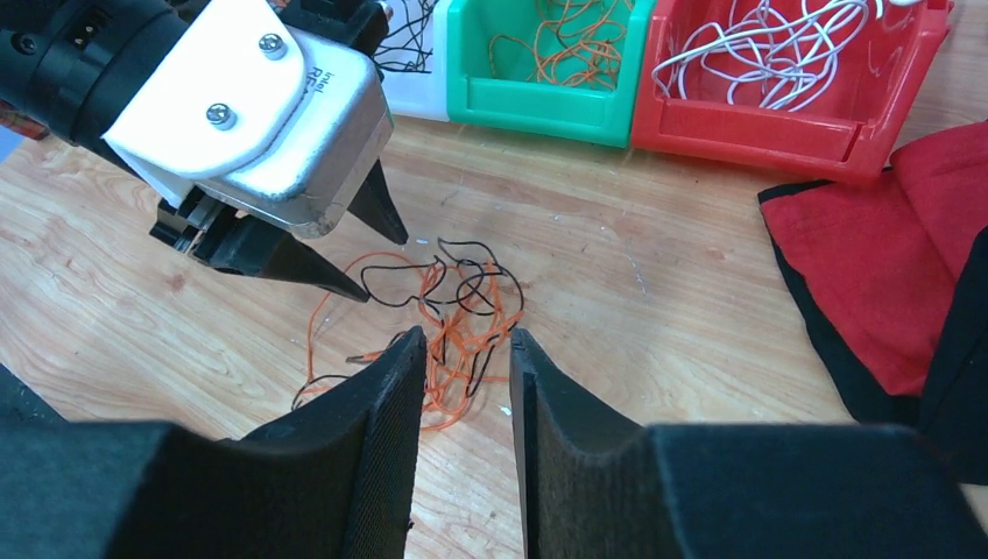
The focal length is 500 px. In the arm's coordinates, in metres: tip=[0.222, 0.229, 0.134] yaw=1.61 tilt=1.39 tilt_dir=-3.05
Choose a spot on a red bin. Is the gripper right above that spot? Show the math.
Red bin: pixel (828, 140)
Going straight down, the gripper lands at: (544, 431)
Offset right in the picture ≈ 0.153 m
Offset up in the picture ≈ 0.120 m
Picture right, in the arm's axes = (cos(yaw), sin(yaw)) = (cos(1.61), sin(1.61)) = (-0.039, 0.999)
Picture up, in the arm's axes = (-sin(yaw), cos(yaw)) = (-0.999, -0.039)
Move = offset right × picture right + offset up × picture up = 0.153 × (-0.039, 0.999) + 0.120 × (-0.999, -0.039) = (-0.126, 0.148) m
Goal = tip + move = (0.222, 0.229) + (-0.126, 0.148) = (0.096, 0.377) m
Length of the move = √((-0.126)² + 0.148²) = 0.194 m
Lined up (within 0.02 m)? 0.194 ≥ 0.02, so no
